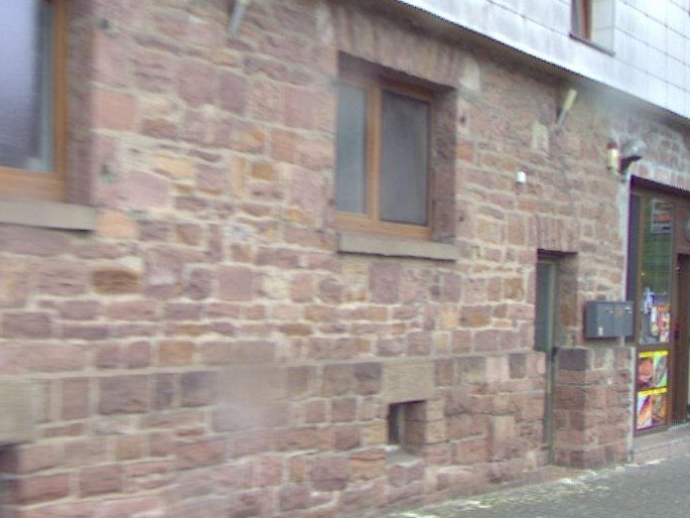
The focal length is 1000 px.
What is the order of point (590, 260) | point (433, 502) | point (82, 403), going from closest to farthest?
point (82, 403), point (433, 502), point (590, 260)

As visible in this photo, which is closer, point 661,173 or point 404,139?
point 404,139

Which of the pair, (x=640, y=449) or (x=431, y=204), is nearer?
(x=431, y=204)

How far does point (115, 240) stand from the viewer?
5.36 m

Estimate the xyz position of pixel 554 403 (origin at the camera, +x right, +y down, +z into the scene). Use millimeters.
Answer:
(2011, 1390, 10551)

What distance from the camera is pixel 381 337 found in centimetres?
757

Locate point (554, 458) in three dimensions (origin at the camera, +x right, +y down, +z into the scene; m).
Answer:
(2.01, 1.91, 10.51)

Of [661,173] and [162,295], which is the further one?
[661,173]

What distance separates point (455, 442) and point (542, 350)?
1.67 meters

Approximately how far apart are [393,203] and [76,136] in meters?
3.33

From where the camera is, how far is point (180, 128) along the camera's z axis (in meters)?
5.82

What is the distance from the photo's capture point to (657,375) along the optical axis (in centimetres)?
1292

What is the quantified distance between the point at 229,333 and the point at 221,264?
1.35 ft

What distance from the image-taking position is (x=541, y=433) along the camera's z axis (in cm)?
951

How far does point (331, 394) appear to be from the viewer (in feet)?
22.5

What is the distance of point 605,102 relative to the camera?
1108cm

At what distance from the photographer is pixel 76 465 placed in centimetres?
496

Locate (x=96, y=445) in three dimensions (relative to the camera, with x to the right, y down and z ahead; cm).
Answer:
(-128, 94, 507)

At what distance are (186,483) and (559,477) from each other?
487 centimetres

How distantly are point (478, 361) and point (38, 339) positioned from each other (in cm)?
446

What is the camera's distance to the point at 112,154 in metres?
5.34

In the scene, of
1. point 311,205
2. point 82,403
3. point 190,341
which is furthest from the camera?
point 311,205

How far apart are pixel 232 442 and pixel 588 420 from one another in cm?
541
